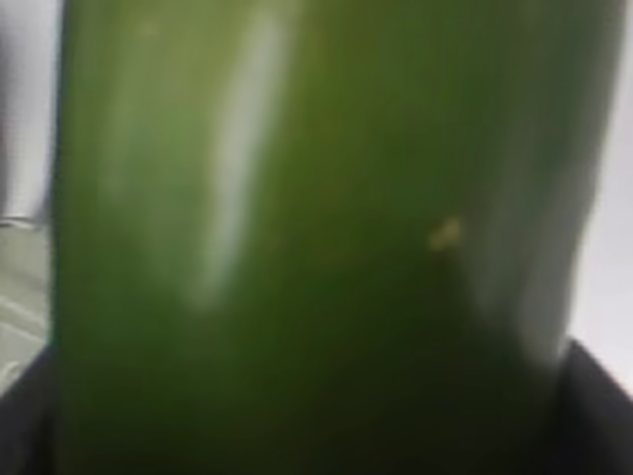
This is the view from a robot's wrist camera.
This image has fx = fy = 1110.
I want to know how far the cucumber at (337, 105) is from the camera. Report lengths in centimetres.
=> 7.1 cm
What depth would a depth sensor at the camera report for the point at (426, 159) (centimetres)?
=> 7.4 cm
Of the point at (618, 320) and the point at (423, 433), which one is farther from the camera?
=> the point at (618, 320)
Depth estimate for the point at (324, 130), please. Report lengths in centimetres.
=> 7.1 cm
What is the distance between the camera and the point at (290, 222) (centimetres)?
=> 7.3 cm
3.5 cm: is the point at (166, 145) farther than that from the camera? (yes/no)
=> yes
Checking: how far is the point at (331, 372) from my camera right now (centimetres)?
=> 7.8 cm
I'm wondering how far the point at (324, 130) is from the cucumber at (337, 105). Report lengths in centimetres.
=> 0.2 cm
